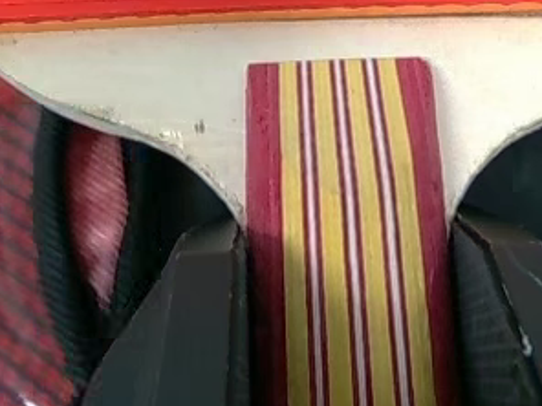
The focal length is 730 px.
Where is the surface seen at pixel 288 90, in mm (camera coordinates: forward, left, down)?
(96, -2, -15)

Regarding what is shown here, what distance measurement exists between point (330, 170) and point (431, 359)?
0.082 feet

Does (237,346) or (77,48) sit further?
(77,48)

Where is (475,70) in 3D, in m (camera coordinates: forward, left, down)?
(0.098, -0.028, -0.018)

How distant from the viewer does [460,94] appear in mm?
96

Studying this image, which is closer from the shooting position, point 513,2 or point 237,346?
point 237,346

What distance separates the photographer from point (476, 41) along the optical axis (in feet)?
0.33

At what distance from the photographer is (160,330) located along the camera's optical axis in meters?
0.07

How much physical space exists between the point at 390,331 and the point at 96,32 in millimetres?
58

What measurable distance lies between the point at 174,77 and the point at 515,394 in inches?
2.33

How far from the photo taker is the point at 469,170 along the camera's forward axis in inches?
3.53

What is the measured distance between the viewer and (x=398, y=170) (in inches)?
3.45

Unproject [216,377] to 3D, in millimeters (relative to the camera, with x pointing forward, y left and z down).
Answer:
(65, 5, 16)

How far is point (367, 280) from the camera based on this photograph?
0.267ft

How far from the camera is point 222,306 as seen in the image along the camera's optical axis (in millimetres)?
71

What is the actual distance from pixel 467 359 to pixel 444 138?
0.03m

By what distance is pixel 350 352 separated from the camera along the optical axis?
7.9 centimetres

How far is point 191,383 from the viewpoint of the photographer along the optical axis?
65mm

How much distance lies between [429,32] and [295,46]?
19 mm

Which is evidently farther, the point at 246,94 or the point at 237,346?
the point at 246,94

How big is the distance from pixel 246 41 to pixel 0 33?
0.117 feet
